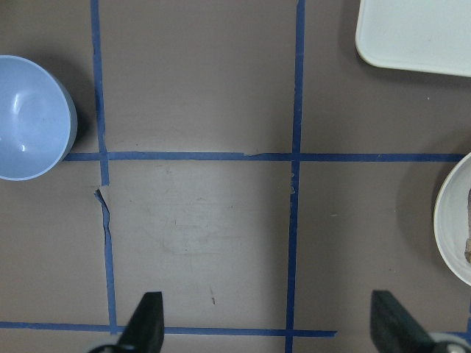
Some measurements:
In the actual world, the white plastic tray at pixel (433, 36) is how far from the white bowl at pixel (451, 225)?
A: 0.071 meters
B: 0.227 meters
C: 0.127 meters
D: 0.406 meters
B: 0.227 meters
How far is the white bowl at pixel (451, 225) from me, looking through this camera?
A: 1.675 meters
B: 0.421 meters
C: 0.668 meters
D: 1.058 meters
B: 0.421 meters
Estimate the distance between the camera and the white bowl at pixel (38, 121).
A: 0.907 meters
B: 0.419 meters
B: 0.419 meters
